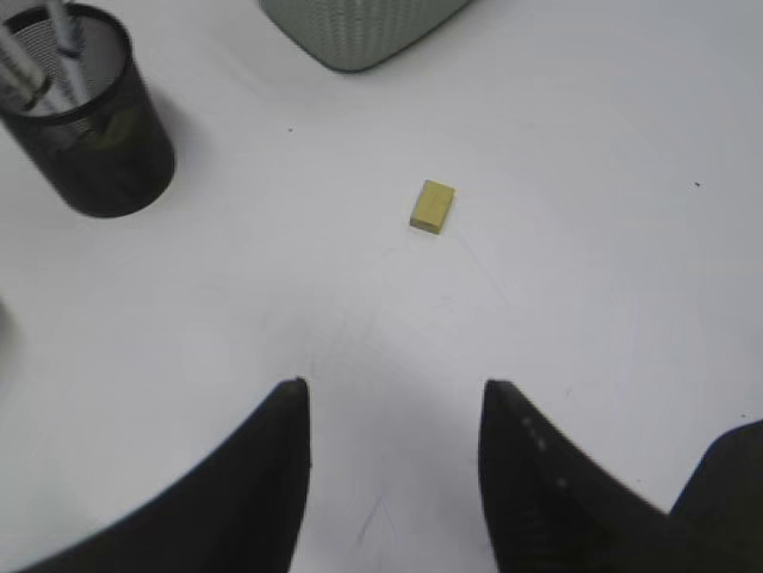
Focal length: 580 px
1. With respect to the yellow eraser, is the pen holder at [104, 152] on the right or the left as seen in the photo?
left
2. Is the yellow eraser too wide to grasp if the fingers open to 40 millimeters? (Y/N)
N
